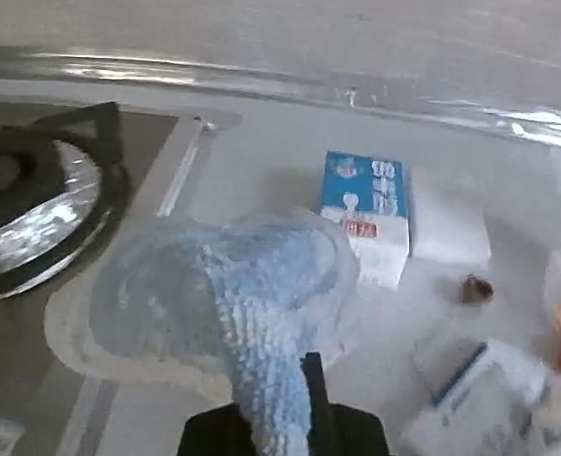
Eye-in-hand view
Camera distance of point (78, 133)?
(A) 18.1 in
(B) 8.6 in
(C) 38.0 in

A

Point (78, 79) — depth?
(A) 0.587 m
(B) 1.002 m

A

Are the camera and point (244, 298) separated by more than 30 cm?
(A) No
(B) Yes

A

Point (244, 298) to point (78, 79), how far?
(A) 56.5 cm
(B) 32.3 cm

A

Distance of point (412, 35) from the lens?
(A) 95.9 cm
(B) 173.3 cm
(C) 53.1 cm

C

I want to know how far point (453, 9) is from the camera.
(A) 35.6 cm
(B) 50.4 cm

B

